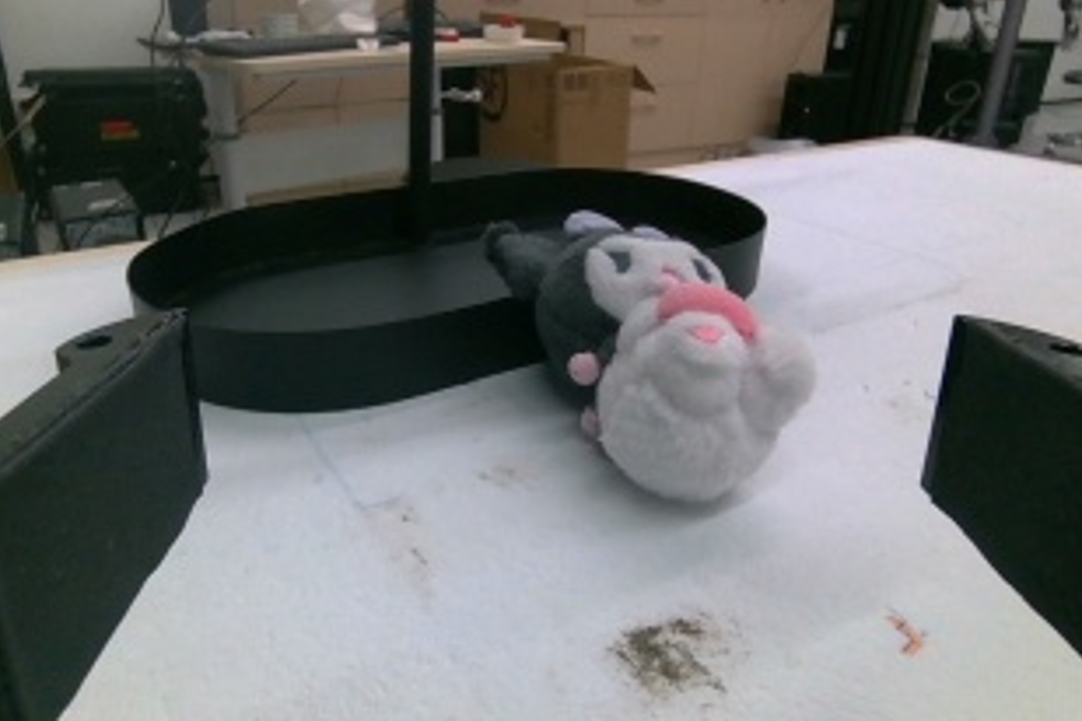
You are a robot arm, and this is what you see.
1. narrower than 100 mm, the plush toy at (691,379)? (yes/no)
Yes
